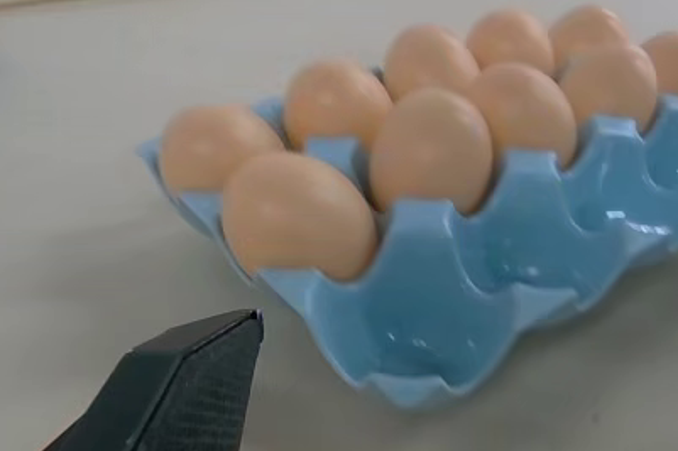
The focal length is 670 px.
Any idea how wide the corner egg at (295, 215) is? 4.1 centimeters
